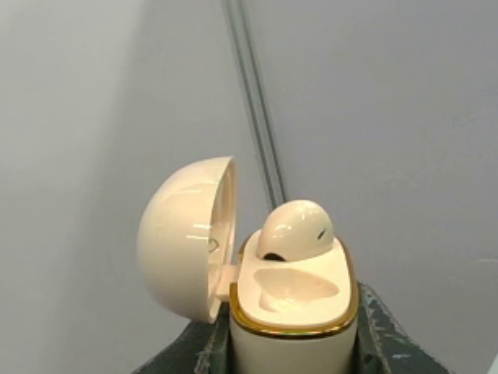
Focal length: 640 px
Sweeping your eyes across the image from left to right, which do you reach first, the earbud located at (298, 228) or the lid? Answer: the lid
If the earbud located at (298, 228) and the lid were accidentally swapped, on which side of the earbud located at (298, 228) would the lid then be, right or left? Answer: right
